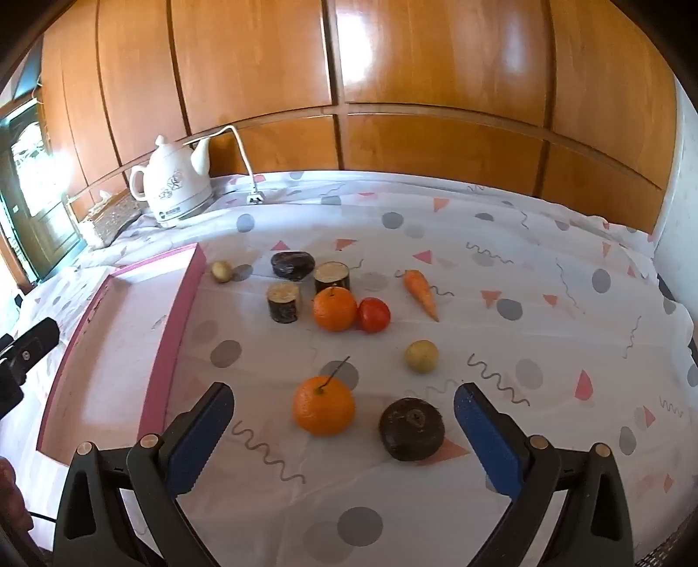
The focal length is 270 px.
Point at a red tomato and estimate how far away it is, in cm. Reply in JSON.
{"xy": [374, 313], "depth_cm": 22.3}
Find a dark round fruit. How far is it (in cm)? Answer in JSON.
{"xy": [410, 426], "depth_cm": 15.0}
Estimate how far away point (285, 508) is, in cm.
13.1
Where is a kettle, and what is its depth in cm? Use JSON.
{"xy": [175, 182], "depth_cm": 41.4}
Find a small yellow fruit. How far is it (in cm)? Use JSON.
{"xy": [422, 353], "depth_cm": 19.4}
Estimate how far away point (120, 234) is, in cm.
51.5
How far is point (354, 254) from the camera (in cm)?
32.3
